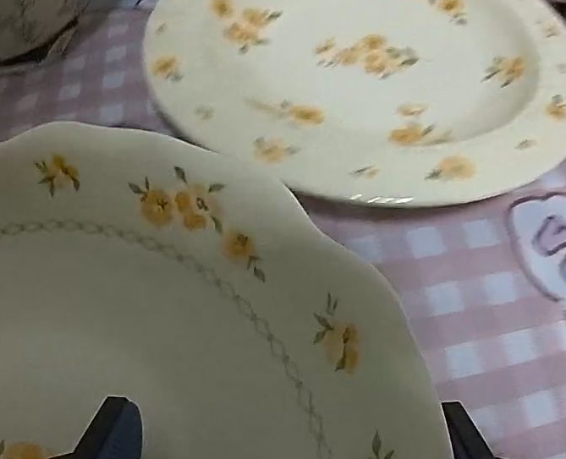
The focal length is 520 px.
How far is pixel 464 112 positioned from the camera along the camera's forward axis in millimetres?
221

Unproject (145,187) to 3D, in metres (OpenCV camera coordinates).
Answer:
(-0.038, -0.012, 0.140)

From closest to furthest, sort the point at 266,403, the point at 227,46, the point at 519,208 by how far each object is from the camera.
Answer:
the point at 266,403 → the point at 519,208 → the point at 227,46

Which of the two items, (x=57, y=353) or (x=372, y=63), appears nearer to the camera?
(x=57, y=353)

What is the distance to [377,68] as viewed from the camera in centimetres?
24.3

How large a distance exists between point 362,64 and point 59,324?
184 mm

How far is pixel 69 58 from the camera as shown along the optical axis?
0.265 meters

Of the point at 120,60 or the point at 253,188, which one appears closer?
the point at 253,188

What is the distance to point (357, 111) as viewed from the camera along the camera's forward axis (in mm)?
227

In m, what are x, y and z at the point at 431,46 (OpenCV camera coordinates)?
(0.076, -0.095, 0.250)

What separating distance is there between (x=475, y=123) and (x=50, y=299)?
7.05 inches

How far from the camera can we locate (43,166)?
0.471 ft

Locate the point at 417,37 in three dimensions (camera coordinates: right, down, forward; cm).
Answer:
(7.0, -10.2, 25.5)

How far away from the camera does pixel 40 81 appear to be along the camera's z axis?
255 mm

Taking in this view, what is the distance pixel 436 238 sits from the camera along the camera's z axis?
0.197 meters

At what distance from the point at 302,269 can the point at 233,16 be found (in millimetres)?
175

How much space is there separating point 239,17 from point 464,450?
0.742 ft

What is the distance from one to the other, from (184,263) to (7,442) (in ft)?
0.231

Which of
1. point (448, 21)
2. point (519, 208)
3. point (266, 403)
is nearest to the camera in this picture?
point (266, 403)

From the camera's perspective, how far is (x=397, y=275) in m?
0.188

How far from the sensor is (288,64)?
0.796 ft

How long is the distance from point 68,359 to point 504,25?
0.247 m

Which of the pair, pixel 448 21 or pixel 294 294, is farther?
pixel 448 21
